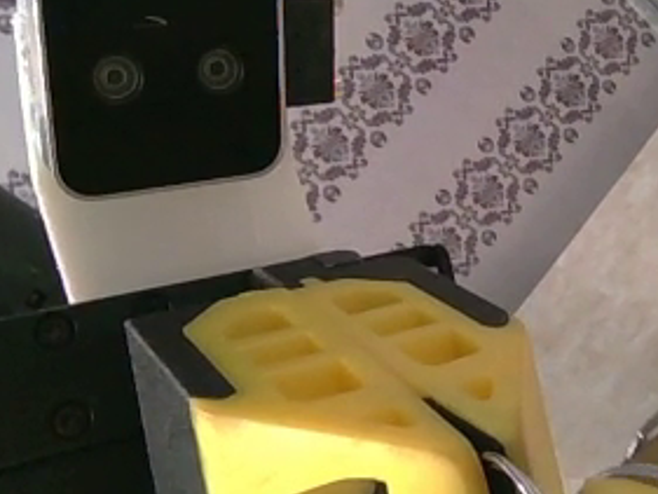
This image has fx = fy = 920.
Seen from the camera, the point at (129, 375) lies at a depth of 16.8cm.
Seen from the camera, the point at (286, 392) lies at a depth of 12.7cm.
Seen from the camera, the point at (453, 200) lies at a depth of 80.0cm.
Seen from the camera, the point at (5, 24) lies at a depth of 71.5cm.
